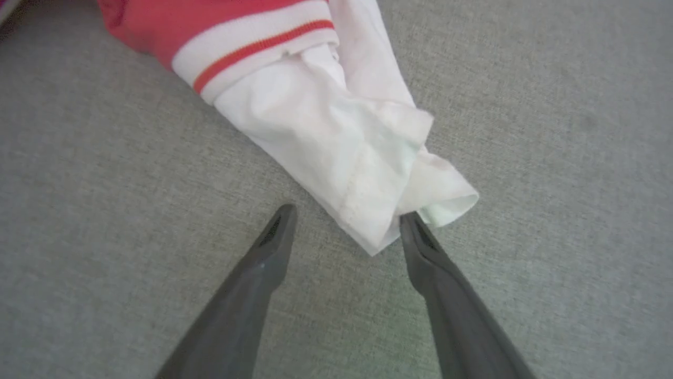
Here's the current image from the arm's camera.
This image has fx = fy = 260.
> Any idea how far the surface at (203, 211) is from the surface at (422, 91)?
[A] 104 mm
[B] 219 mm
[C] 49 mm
[A]
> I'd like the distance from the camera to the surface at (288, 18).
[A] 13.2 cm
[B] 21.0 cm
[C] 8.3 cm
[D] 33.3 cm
[C]
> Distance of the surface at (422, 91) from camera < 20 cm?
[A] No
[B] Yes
[B]
